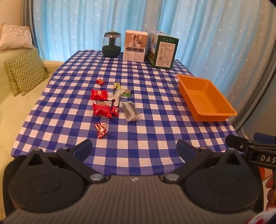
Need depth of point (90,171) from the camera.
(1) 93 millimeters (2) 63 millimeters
2
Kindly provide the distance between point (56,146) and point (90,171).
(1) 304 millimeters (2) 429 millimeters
1
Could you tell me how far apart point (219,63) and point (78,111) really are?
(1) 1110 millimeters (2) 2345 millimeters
1
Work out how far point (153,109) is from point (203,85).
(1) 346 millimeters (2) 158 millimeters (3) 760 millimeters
1
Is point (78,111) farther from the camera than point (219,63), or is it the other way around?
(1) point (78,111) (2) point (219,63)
2
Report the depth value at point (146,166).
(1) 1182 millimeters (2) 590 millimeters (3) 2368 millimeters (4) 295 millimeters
4
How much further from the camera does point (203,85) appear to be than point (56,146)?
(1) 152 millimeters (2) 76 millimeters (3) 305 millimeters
3
